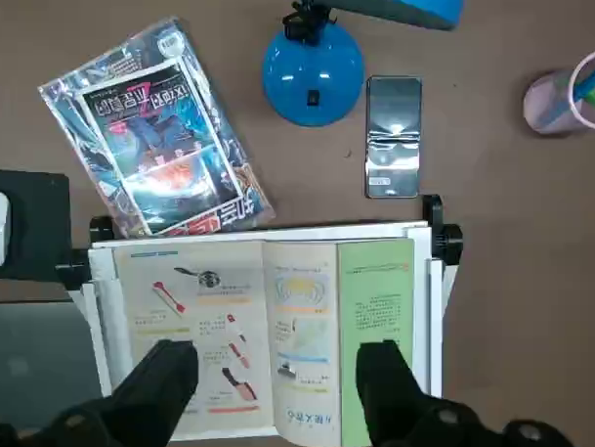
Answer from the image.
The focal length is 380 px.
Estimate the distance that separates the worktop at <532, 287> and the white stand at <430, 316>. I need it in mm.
about 236 mm
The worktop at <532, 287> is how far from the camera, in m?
about 0.566 m
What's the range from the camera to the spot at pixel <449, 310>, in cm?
about 57.2 cm
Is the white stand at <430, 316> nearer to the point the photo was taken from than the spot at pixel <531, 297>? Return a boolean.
true
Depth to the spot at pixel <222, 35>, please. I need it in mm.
about 518 mm
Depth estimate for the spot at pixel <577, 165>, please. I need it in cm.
about 53.9 cm
